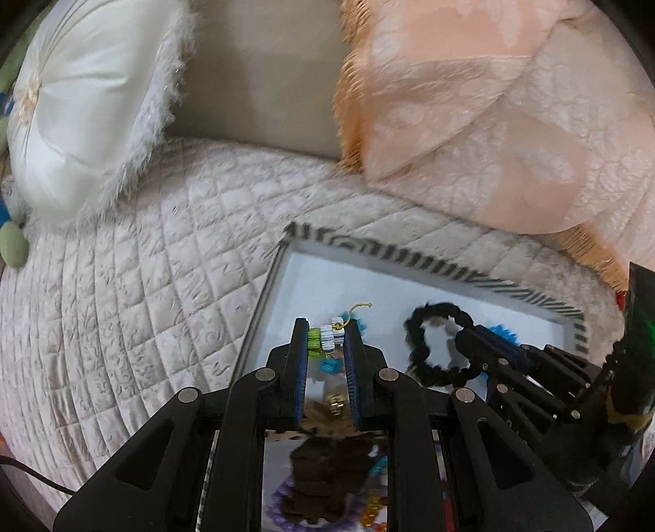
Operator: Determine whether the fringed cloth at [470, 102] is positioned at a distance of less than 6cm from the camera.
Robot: nope
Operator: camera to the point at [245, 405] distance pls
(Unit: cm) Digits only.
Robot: 6.2
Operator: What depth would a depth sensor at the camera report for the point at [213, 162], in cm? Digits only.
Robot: 26.4
